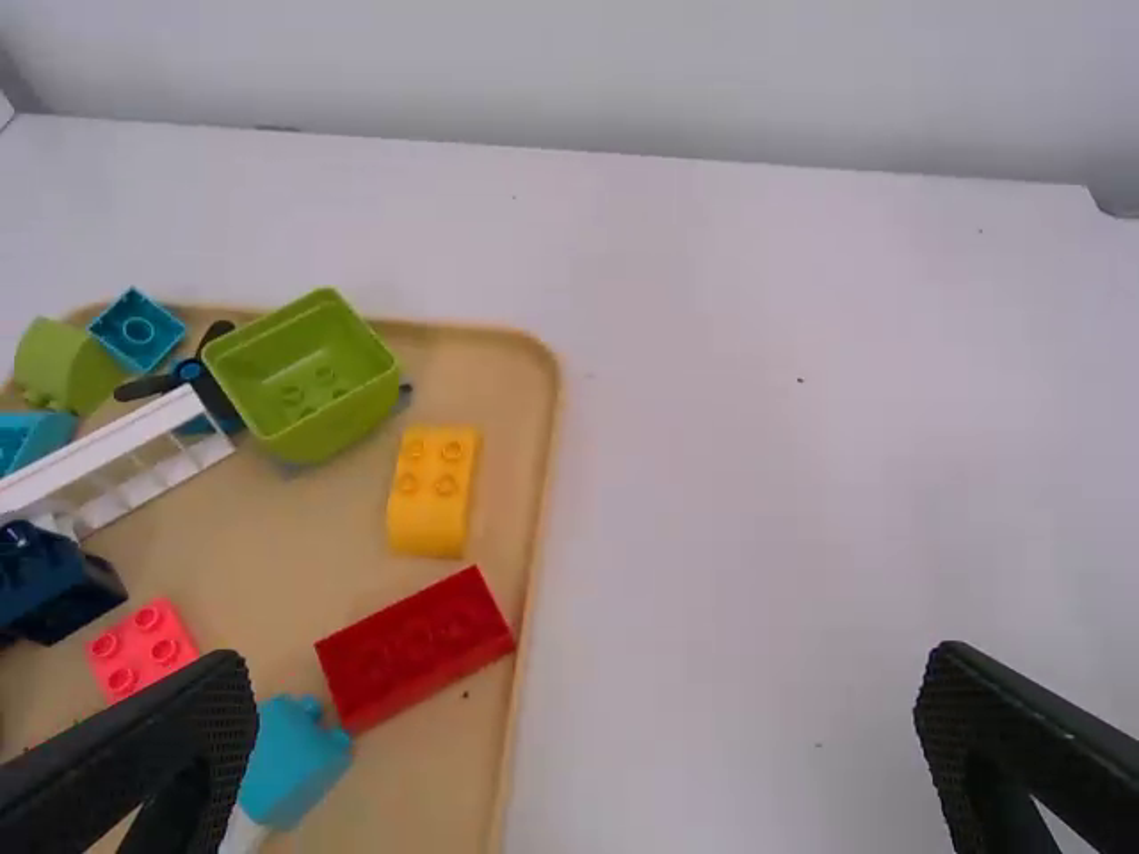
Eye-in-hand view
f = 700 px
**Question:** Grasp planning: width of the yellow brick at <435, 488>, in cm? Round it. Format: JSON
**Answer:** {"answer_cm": 3}

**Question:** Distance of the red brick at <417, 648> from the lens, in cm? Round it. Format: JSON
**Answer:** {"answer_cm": 25}

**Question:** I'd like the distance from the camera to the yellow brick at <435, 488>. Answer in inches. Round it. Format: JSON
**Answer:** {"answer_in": 11}

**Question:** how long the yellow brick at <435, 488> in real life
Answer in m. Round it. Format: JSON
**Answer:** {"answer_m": 0.06}

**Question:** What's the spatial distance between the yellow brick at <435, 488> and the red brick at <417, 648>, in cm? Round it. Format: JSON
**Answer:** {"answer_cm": 7}

